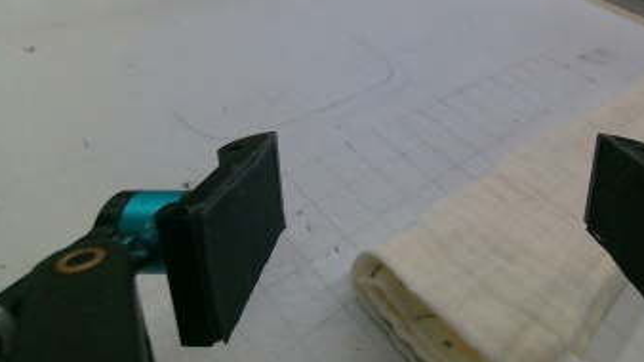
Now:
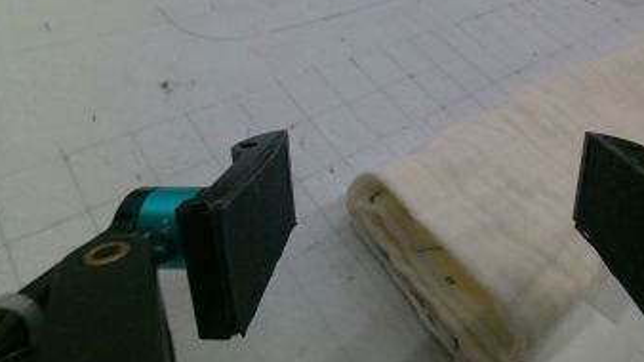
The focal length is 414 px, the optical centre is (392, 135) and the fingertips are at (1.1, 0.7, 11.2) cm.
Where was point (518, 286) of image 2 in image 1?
[505, 343]
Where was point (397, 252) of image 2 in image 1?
[399, 321]
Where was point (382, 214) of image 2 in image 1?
[382, 287]
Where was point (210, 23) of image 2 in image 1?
[223, 125]
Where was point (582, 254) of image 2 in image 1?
[563, 308]
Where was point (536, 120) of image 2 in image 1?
[516, 187]
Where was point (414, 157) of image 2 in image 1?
[407, 232]
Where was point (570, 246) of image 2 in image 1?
[552, 302]
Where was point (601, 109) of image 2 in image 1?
[575, 170]
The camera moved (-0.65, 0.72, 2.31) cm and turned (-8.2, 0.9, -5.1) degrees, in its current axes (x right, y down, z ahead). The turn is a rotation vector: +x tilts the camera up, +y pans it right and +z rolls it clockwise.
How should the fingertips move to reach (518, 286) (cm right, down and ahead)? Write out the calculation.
Match in image 1: (505, 343)
Lens distortion: small
Without the rotation = (505, 343) rotated by (8.2, -0.9, 5.1) degrees = (476, 281)
Shift in x = 476 − 518 = -42 px
Pixels from centre = 476 − 392 = 84 px
Depth = (focal length × move right − pixels from centre × move ahead) ÷ shift = (414 × (-0.65) − 84 × 2.31) ÷ (-42) = (-269.1 − 194.04) ÷ (-42) = -463.14 ÷ (-42) = 11.0 cm
Right of the camera = (x − centre x) × depth ÷ focal length = (518 − 392) × 11.0 ÷ 414 = 3.3 cm
Down from the camera = (y − centre y) × depth ÷ focal length = (286 − 135) × 11.0 ÷ 414 = 4.0 cm
Offset = (right, down, depth) − fingertips = (3.3, 4.0, 11.0) − (1.1, 0.7, 11.2) = (2.2, 3.3, -0.2) cm
Between the fingers? no
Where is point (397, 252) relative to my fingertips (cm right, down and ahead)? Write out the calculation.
Match in image 1: (399, 321)
Lens distortion: small
Without the rotation = (399, 321) rotated by (8.2, -0.9, 5.1) degrees = (379, 253)
Shift in x = 379 − 397 = -18 px
Pixels from centre = 379 − 392 = -13 px
Depth = (focal length × move right − pixels from centre × move ahead) ÷ shift = (414 × (-0.65) − (-13) × 2.31) ÷ (-18) = (-269.1 − (-30.03)) ÷ (-18) = -239.07 ÷ (-18) = 13.3 cm
Right of the camera = (x − centre x) × depth ÷ focal length = (397 − 392) × 13.3 ÷ 414 = 0.2 cm
Down from the camera = (y − centre y) × depth ÷ focal length = (252 − 135) × 13.3 ÷ 414 = 3.8 cm
Offset = (right, down, depth) − fingertips = (0.2, 3.8, 13.3) − (1.1, 0.7, 11.2) = (-0.9, 3.1, 2.1) cm
Between the fingers? no
